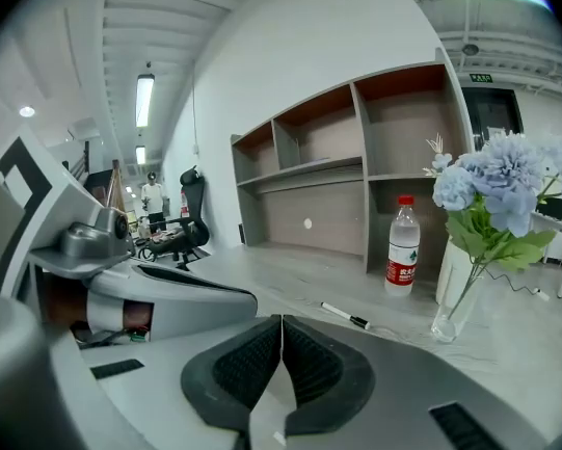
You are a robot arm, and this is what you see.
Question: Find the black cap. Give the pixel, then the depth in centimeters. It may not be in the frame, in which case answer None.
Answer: (360, 322), 24.2 cm

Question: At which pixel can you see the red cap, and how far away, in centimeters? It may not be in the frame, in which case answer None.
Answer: (405, 200), 26.7 cm

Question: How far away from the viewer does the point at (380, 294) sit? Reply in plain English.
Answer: Judging by eye, the point at (380, 294) is 31.4 cm from the camera.

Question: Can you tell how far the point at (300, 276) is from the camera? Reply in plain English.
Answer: From the lens, the point at (300, 276) is about 45.9 cm away.

